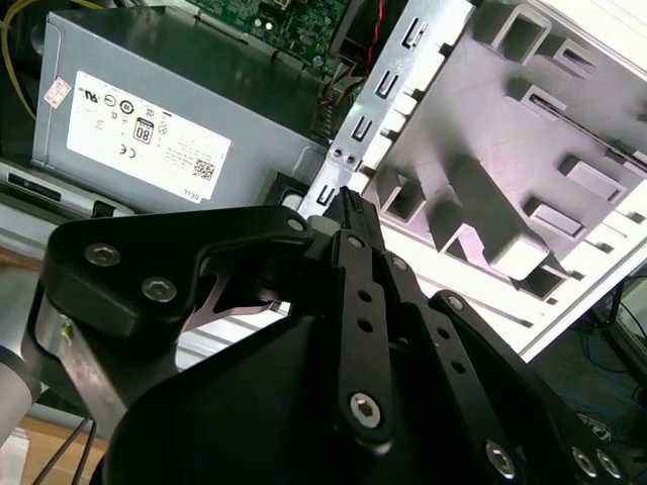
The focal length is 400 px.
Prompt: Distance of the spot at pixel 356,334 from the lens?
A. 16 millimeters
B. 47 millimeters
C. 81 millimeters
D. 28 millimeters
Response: C

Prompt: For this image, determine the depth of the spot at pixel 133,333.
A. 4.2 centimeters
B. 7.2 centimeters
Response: B

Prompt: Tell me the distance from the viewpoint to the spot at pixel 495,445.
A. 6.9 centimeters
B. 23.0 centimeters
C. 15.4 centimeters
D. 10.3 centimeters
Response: A

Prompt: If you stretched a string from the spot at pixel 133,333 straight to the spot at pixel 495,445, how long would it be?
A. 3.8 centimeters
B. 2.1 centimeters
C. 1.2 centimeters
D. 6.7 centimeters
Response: D

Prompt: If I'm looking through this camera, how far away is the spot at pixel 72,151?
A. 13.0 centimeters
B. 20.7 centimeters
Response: B

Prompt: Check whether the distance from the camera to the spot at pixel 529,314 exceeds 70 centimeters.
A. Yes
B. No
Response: B

